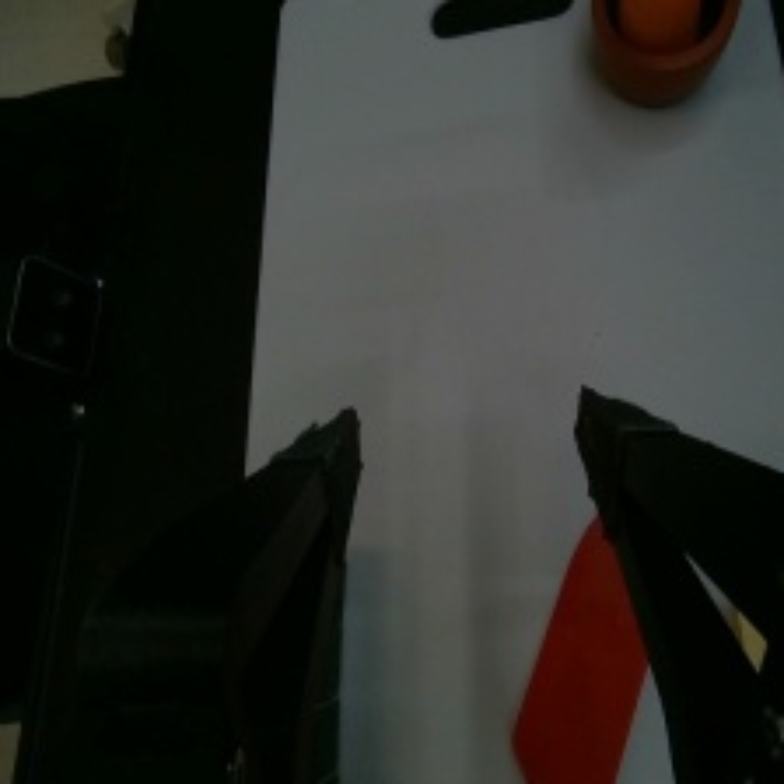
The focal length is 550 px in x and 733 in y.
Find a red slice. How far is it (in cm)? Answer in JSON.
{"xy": [586, 694], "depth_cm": 22.8}
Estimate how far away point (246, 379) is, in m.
0.306
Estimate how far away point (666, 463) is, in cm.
10.1
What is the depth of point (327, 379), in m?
0.295
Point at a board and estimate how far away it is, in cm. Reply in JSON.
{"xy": [519, 267], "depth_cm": 28.8}
